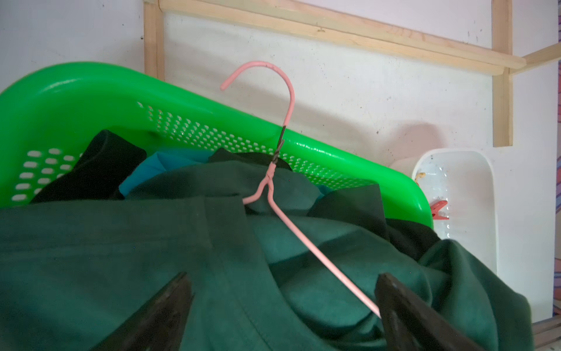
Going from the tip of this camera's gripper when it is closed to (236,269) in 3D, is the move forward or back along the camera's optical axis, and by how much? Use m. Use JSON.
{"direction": "forward", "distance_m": 0.031}

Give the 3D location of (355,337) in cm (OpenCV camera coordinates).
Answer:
(5.2, 10.9, 13.7)

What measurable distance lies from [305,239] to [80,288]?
13.0 cm

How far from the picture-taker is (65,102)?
0.136 meters

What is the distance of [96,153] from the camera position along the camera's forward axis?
174mm

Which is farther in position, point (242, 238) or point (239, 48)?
point (239, 48)

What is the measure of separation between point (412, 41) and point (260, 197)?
0.310 metres

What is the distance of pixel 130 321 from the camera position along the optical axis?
6.6 centimetres

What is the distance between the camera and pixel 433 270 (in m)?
0.159

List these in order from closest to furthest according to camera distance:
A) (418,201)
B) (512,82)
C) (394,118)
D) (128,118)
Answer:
(128,118), (418,201), (394,118), (512,82)

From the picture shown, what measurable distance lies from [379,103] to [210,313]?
0.333 m

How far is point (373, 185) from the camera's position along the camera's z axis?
19.5 centimetres

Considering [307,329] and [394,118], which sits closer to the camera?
[307,329]

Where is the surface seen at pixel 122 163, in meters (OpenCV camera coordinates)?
(-0.144, -0.008, 0.177)

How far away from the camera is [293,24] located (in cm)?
24.9

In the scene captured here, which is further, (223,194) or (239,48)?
(239,48)

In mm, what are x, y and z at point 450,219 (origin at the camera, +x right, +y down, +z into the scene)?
(300, 78, 347)

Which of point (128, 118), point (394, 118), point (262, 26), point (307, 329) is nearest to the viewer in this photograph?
point (307, 329)

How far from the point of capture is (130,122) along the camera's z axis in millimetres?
178

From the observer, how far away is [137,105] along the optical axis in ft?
0.513

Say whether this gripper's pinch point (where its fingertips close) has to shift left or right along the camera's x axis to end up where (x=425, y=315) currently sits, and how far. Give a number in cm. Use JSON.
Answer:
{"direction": "right", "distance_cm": 4.8}

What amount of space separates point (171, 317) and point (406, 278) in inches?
6.05

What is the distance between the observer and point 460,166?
12.62 inches

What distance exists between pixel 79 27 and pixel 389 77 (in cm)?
40.1

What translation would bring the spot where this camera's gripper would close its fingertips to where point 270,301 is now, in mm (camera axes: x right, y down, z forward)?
(-7, 25, 28)

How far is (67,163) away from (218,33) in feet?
0.658

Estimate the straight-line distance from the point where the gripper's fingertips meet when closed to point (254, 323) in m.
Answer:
0.044
